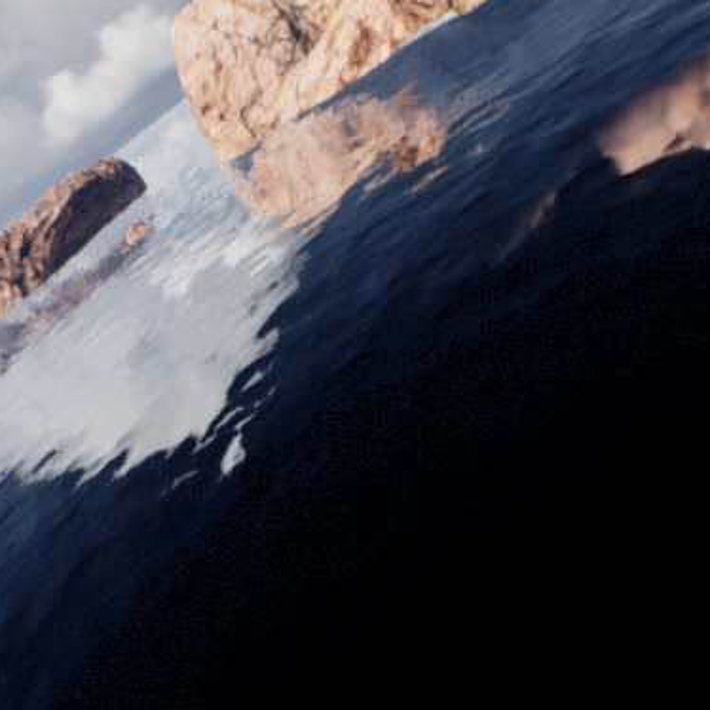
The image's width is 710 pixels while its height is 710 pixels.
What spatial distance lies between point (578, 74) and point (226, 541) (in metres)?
55.9

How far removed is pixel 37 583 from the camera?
4188 cm

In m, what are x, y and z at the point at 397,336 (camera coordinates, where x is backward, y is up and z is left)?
(-44.42, 0.99, -2.70)

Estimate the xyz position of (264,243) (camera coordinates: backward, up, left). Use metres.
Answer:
(-77.72, 13.43, 11.76)

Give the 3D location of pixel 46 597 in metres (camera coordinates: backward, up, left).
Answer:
(-39.84, -17.71, 22.63)

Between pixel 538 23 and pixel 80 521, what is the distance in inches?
3210

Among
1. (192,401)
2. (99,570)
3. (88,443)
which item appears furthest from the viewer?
(88,443)

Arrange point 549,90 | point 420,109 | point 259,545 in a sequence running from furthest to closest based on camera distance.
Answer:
point 420,109, point 549,90, point 259,545

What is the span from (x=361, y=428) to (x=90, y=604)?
21619 millimetres

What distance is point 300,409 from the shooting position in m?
43.1

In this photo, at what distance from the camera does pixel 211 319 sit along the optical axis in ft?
219

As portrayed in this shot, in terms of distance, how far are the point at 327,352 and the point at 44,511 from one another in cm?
2986

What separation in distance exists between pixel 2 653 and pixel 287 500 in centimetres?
2361

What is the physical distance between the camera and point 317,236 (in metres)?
69.4

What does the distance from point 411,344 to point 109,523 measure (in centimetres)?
2637

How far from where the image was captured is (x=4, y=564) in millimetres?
46688

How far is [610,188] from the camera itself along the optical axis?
46.1 meters

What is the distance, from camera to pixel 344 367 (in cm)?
4466

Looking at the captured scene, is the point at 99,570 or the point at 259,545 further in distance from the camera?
the point at 99,570

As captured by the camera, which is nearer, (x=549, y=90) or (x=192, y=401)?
(x=192, y=401)

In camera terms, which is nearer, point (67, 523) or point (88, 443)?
point (67, 523)

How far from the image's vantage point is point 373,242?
60.3 meters

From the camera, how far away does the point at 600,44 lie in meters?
69.2
